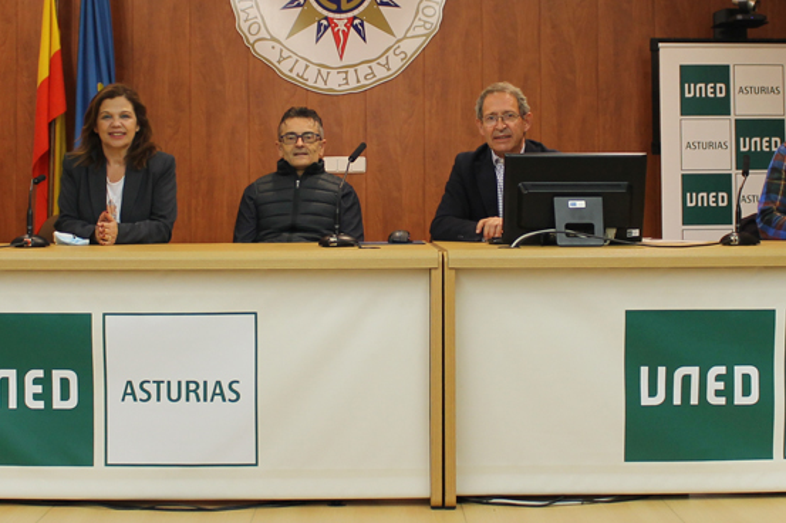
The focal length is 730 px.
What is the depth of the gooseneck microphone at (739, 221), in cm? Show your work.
Edges: (748, 155), (723, 245)
Actual span across the view ~ 25.9 cm
Span in pixels = sqrt((748 - 723)**2 + (245 - 155)**2) = 93 px
Depth = focal length * actual span / span in pixels = 730 * 25.9 / 93 = 203.3 cm
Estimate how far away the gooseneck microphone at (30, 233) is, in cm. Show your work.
Edges: (34, 176), (36, 247)
Actual span across the view ~ 18.5 cm
Span in pixels = sqrt((36 - 34)**2 + (247 - 176)**2) = 71 px
Depth = focal length * actual span / span in pixels = 730 * 18.5 / 71 = 190.2 cm
